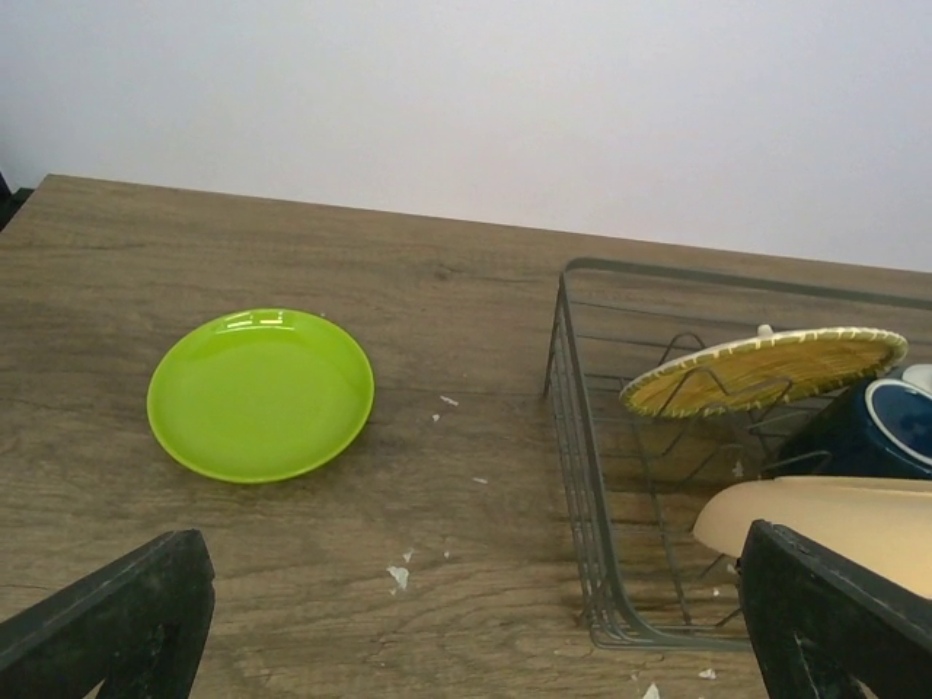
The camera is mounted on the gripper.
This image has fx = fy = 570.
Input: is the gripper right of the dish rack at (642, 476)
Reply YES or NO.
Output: NO.
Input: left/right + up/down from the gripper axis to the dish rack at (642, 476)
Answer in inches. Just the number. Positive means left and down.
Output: [-5.0, 7.5]
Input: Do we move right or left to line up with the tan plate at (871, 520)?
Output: right
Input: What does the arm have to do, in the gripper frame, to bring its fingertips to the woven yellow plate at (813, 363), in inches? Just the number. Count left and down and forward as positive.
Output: [-8.7, 3.5, 10.2]
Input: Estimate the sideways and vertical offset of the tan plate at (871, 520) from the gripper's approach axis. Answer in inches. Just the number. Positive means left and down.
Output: [-5.5, 2.6]
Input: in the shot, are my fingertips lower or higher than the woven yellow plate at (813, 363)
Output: Lower.
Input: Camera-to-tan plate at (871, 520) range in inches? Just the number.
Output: 7.8
